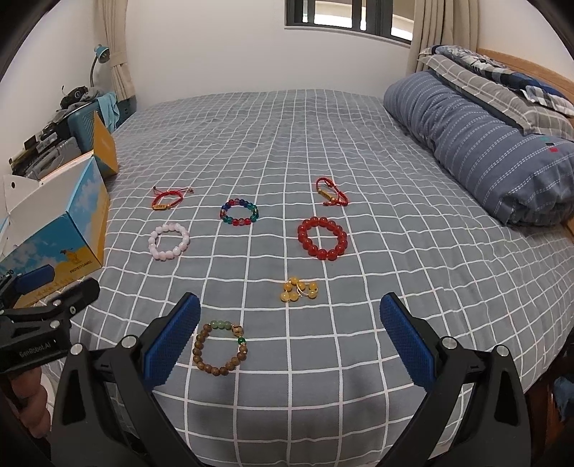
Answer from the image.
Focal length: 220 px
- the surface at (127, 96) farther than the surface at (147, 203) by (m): 0.48
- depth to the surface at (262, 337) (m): 0.21
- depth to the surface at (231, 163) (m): 0.50
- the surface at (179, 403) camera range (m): 0.14
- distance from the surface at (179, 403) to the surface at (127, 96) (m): 1.50
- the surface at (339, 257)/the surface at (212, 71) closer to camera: surface at (339, 257)
